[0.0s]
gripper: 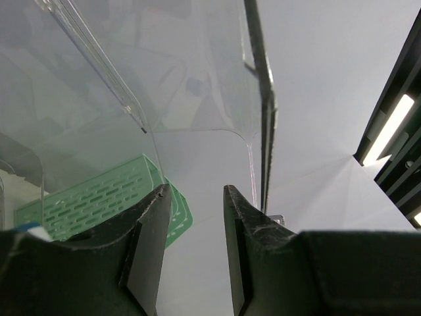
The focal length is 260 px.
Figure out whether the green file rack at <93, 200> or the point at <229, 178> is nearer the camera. The green file rack at <93, 200>
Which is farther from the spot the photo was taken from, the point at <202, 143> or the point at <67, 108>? The point at <202, 143>
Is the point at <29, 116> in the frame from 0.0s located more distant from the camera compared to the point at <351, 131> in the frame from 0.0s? No
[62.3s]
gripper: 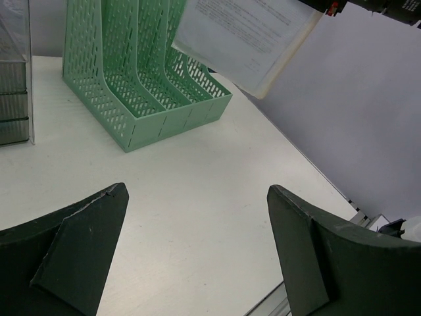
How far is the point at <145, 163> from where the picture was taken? 526 millimeters
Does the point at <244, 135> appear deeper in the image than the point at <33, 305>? Yes
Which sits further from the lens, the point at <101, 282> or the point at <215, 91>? The point at <215, 91>
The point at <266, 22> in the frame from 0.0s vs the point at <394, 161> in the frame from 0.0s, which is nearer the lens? The point at <266, 22> in the frame from 0.0s
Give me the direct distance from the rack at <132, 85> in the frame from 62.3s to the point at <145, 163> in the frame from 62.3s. 267 millimeters
